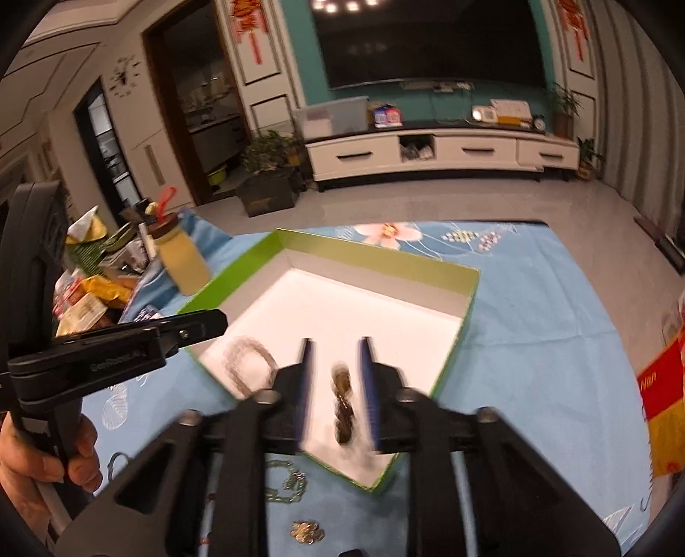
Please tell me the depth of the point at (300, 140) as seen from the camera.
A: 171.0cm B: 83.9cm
A
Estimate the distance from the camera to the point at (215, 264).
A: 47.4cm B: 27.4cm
A
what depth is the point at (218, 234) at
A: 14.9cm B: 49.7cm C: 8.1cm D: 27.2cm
B
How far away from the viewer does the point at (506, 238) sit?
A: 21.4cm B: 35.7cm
B
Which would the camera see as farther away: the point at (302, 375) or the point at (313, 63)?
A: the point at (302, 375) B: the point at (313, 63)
B
